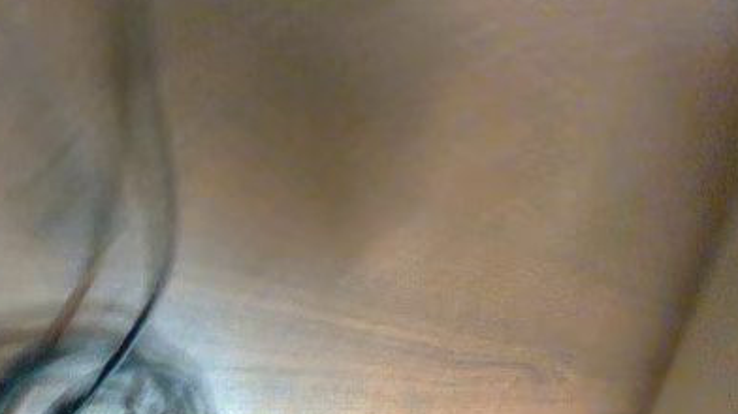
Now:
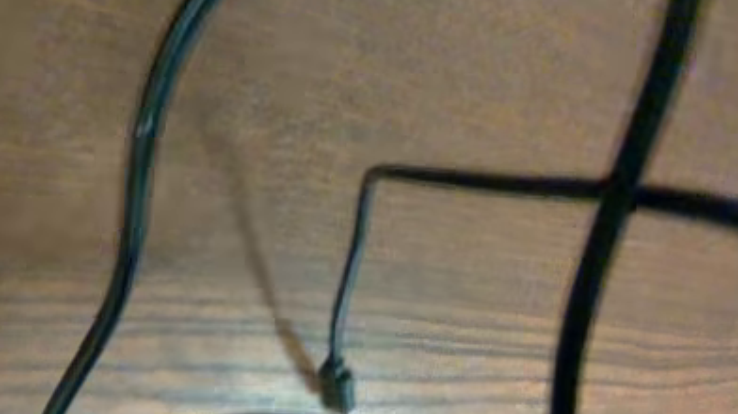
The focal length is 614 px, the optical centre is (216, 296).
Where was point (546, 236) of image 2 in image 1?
[385, 249]
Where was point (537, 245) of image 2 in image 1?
[376, 257]
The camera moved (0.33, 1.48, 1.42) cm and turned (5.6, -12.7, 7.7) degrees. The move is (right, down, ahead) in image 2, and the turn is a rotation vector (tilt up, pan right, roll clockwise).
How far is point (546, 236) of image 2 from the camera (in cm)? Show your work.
In image 1: (385, 249)
Lens distortion: small
With the camera's turn undone = (385, 249) rotated by (-5.6, 12.7, -7.7) degrees = (537, 274)
Parallax in y = 274 - 236 = 38 px
Pixels from centre = 274 - 296 = -22 px
Depth = (focal length * move down - pixels from centre * move ahead) / parallax = (614 * 1.48 - (-22) * 1.42) / 38 = (908.72 - (-31.24)) / 38 = 939.96 / 38 = 24.7 cm
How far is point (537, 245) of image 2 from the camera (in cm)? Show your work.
In image 1: (376, 257)
Lens distortion: small
With the camera's turn undone = (376, 257) rotated by (-5.6, 12.7, -7.7) degrees = (528, 284)
Parallax in y = 284 - 245 = 39 px
Pixels from centre = 284 - 296 = -12 px
Depth = (focal length * move down - pixels from centre * move ahead) / parallax = (614 * 1.48 - (-12) * 1.42) / 39 = (908.72 - (-17.04)) / 39 = 925.76 / 39 = 23.7 cm
